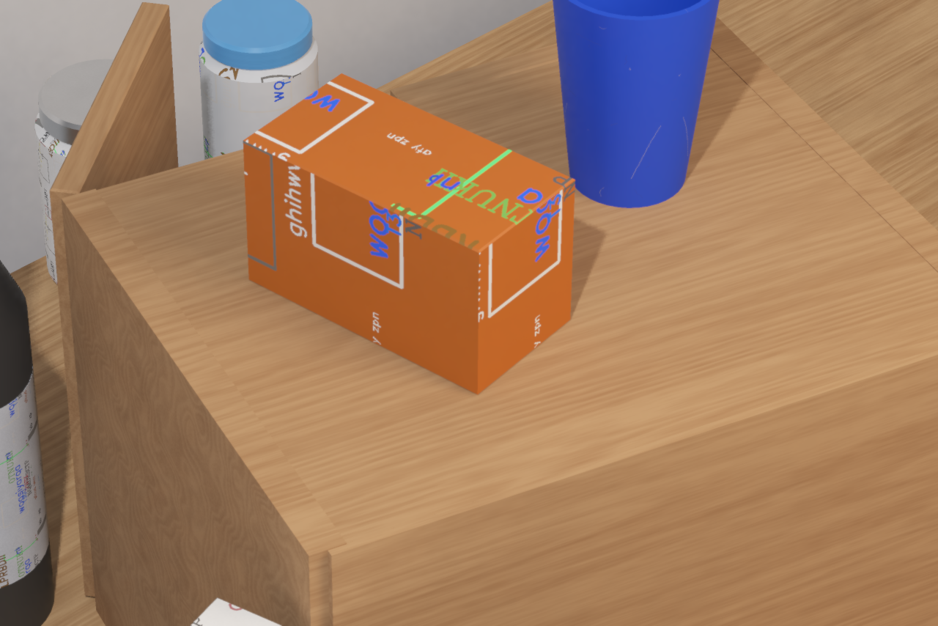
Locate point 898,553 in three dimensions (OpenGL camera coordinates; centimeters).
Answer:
(19.4, -10.9, -149.1)

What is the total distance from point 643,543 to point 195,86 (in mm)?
922

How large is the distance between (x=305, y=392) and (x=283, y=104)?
466 millimetres

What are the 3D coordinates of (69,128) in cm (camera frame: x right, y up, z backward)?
(-21.8, 10.0, -179.4)

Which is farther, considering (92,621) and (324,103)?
(92,621)

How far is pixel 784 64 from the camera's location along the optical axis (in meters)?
2.06

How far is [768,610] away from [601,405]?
14.3 centimetres

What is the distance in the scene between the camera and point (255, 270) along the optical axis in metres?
1.46

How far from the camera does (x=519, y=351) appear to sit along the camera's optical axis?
141.5cm

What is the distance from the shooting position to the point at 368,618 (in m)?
1.35

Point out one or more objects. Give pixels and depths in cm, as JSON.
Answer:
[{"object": "box", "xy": [410, 231], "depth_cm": 137.4}]

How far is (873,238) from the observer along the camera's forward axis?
149.0cm

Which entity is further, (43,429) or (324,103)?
(43,429)

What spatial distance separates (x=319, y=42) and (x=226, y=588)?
3.060 feet

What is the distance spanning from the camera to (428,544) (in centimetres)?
134.3

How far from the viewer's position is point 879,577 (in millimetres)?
1494

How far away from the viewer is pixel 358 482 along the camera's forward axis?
1355 mm

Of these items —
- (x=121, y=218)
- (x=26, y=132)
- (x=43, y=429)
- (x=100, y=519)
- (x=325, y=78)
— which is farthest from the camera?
(x=325, y=78)
